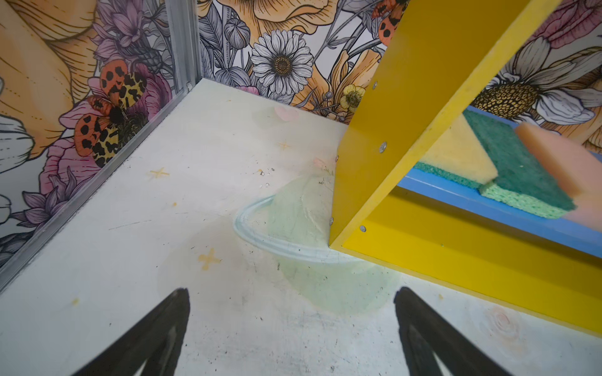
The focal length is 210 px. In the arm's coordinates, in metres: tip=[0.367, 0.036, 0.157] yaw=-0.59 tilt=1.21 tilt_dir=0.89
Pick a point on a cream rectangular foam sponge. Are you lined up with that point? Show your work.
Cream rectangular foam sponge: pixel (456, 153)
Where the gripper would land if it went straight down: (257, 346)
Error right in the picture: about 0.135 m
Error up in the picture: about 0.105 m
Picture right, in the arm's axes = (cos(yaw), sin(yaw)) = (cos(-0.59), sin(-0.59)) = (0.831, -0.556)
Picture up, in the arm's axes = (-sin(yaw), cos(yaw)) = (0.556, 0.831)
Move = error right * picture right + error up * picture up = 0.135 * (0.831, -0.556) + 0.105 * (0.556, 0.831) = (0.171, 0.012) m
Target = tip + move = (0.367, 0.036) + (0.171, 0.012) = (0.538, 0.048) m
Distance to move = sqrt(0.171^2 + 0.012^2) = 0.171 m
Lined up (within 0.02 m)? 0.171 >= 0.02, so no
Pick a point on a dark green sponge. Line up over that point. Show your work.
Dark green sponge: pixel (523, 185)
Where the gripper would land if it went straight down: (257, 346)
Error right in the picture: about 0.189 m
Error up in the picture: about 0.084 m
Picture right, in the arm's axes = (cos(yaw), sin(yaw)) = (cos(-0.59), sin(-0.59)) = (0.831, -0.556)
Picture up, in the arm's axes = (-sin(yaw), cos(yaw)) = (0.556, 0.831)
Move = error right * picture right + error up * picture up = 0.189 * (0.831, -0.556) + 0.084 * (0.556, 0.831) = (0.204, -0.035) m
Target = tip + move = (0.367, 0.036) + (0.204, -0.035) = (0.571, 0.001) m
Distance to move = sqrt(0.204^2 + (-0.035)^2) = 0.207 m
Lined up before the move (within 0.02 m)? 0.207 >= 0.02, so no
